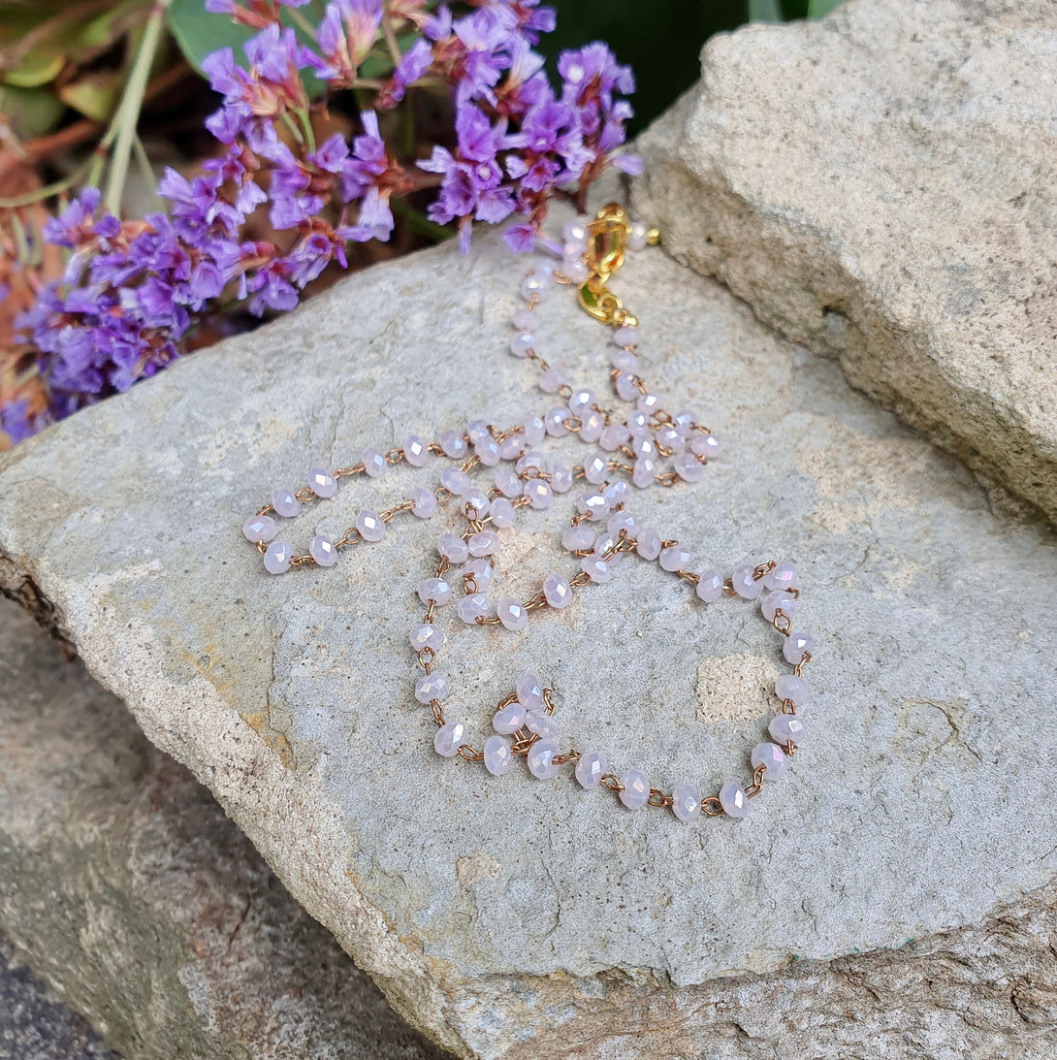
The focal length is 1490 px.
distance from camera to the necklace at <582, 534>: 19.8 centimeters
